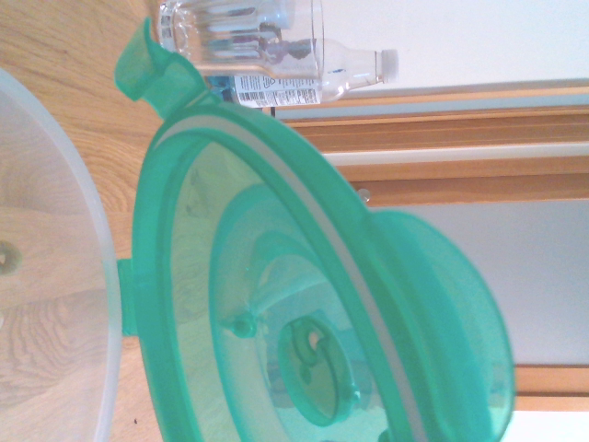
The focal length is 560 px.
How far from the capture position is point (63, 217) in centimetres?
33.6

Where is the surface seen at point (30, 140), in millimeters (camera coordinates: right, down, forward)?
(-147, -42, 312)

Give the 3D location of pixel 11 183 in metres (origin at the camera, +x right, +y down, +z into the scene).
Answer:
(-0.148, -0.017, 0.293)

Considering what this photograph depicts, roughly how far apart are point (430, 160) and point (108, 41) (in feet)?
7.940

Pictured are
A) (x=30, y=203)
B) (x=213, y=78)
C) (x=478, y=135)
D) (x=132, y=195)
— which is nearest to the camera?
(x=30, y=203)

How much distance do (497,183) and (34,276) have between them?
8.527 feet

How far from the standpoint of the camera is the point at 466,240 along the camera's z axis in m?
2.584

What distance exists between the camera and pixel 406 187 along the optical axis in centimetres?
275.9

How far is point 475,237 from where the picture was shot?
258.2 centimetres

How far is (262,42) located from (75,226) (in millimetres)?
243

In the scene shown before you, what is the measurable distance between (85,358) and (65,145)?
0.436 feet

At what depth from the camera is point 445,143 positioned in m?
2.554

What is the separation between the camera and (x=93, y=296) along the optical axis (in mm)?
364

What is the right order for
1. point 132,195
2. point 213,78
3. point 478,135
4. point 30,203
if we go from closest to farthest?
point 30,203 → point 132,195 → point 213,78 → point 478,135

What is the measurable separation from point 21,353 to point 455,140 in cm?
246.2

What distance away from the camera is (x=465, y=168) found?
2.677m

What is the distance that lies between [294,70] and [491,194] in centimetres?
232.5

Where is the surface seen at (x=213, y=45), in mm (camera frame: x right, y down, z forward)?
(-74, -153, 501)

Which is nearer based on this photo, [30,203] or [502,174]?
[30,203]

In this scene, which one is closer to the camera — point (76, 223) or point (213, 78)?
point (76, 223)

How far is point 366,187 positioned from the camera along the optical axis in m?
2.801

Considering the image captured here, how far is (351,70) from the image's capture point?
61.5cm
